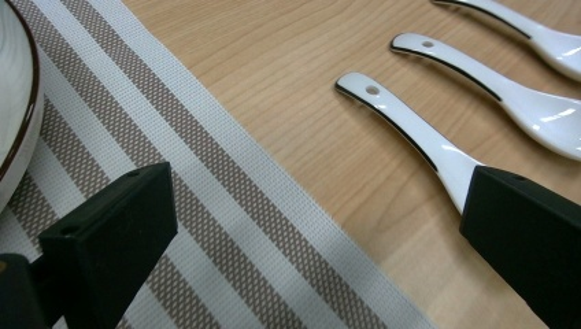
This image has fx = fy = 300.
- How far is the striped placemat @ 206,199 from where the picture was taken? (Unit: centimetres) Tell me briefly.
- It's about 12.8 cm away.
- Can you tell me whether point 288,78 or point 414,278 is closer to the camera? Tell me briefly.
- Point 414,278 is closest.
